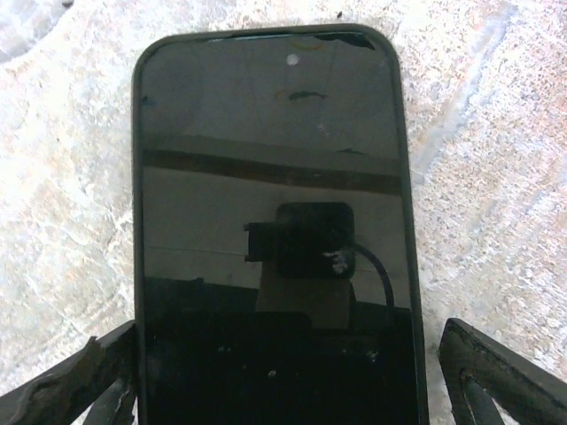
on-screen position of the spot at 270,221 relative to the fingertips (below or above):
above
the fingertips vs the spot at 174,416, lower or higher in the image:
higher
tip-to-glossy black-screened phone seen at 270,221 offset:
0.007m left, 0.029m up, 0.015m forward
